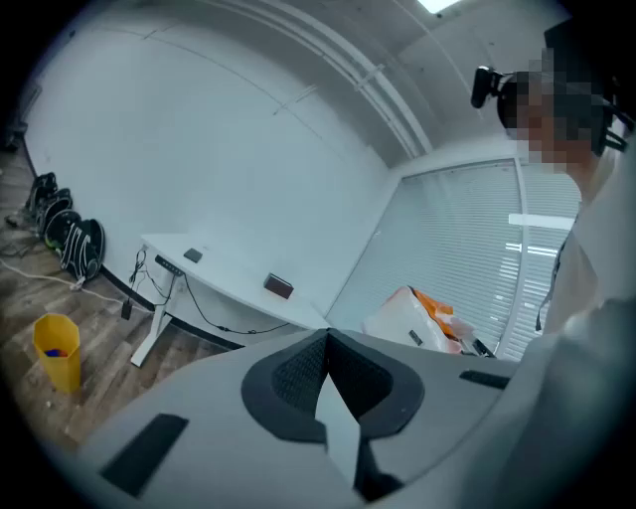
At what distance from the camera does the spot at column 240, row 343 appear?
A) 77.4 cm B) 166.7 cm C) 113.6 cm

C)

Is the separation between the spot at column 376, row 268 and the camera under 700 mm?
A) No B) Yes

A)

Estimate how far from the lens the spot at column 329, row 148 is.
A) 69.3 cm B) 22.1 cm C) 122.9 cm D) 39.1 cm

C)

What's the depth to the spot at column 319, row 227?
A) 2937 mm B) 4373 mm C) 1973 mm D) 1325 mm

D)

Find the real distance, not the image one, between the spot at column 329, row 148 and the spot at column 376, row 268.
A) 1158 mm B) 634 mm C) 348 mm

A)

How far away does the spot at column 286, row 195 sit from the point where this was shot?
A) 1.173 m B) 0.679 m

A)

